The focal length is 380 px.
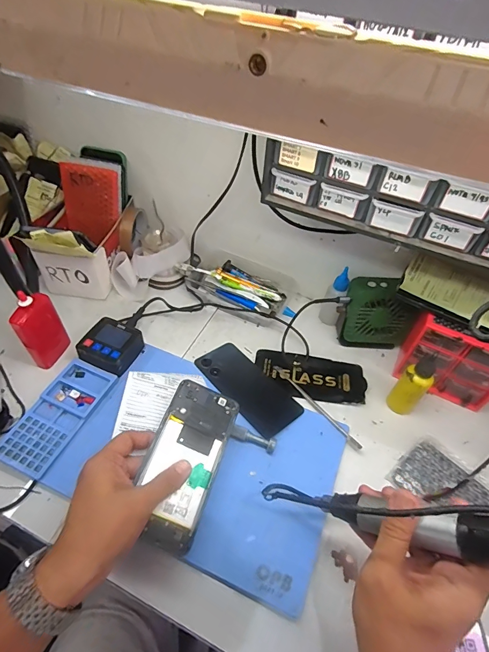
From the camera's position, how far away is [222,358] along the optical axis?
1.837 feet

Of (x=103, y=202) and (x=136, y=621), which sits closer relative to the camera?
(x=136, y=621)

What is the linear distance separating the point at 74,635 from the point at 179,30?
0.67 m

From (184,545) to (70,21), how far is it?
1.295 ft

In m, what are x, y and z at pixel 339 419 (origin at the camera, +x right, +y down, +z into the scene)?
(0.129, 0.127, 0.511)

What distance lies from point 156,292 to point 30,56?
0.42 metres

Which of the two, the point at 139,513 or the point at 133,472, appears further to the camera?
the point at 133,472

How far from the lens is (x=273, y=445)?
1.509 ft

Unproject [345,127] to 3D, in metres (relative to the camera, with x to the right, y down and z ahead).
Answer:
(0.045, -0.088, 0.167)

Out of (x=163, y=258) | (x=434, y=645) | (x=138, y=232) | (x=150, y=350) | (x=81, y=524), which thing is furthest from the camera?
(x=138, y=232)

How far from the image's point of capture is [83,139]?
0.66 metres

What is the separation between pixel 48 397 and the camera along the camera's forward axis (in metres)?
0.49

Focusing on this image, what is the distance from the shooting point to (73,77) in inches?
7.85

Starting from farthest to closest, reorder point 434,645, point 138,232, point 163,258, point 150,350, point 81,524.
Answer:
point 138,232
point 163,258
point 150,350
point 81,524
point 434,645

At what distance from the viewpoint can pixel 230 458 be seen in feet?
1.50

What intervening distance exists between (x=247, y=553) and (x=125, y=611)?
0.781 feet

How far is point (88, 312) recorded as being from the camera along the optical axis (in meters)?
0.60

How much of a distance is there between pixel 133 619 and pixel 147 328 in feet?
1.29

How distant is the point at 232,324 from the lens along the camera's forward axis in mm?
609

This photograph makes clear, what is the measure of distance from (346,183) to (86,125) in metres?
0.50

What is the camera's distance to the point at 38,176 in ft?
2.07

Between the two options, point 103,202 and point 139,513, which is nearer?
point 139,513

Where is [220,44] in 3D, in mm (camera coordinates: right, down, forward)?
(-11, -124, 166)
